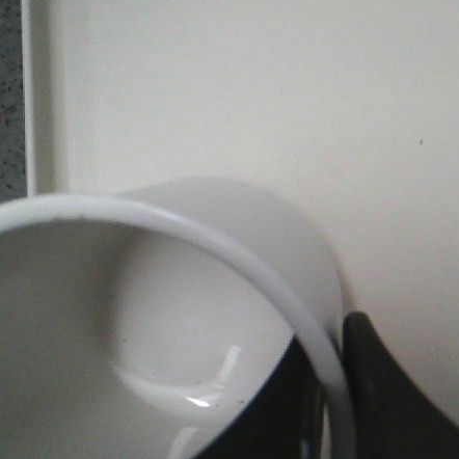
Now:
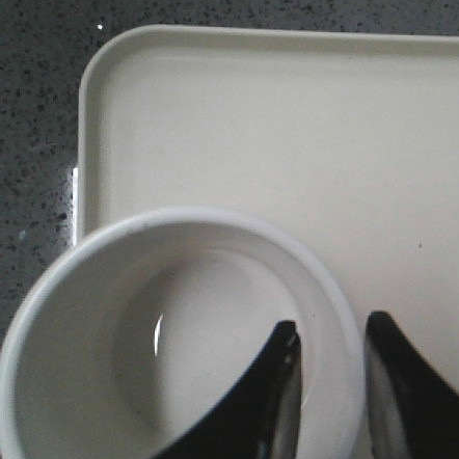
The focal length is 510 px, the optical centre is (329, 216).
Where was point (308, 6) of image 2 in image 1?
out of view
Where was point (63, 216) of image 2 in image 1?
[13, 110]
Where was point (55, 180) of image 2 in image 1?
[1, 68]
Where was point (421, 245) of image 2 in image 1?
[422, 143]
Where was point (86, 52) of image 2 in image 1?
out of view
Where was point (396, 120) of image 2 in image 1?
out of view
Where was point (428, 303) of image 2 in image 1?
[430, 206]
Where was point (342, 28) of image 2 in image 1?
out of view
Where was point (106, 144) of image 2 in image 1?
[57, 26]
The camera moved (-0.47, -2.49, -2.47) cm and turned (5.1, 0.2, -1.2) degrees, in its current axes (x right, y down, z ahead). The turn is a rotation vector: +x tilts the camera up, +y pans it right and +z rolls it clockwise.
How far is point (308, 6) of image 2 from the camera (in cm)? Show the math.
Match in image 1: out of view, so can't triangulate
Depth by eye: about 25.3 cm
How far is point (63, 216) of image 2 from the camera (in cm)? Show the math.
Match in image 1: (13, 110)
Lens distortion: small
Without the rotation = (13, 110) rotated by (-5.1, -0.2, 1.2) degrees = (17, 150)
Parallax in y = 150 - 216 = -66 px
Pixels from centre = 150 - 216 = -66 px
Depth = (focal length * move down - pixels from centre * move ahead) / parallax = (510 * (-2.49) - (-66) * (-2.47)) / (-66) = (-1269.9 - 163.02) / (-66) = -1432.92 / (-66) = 21.7 cm
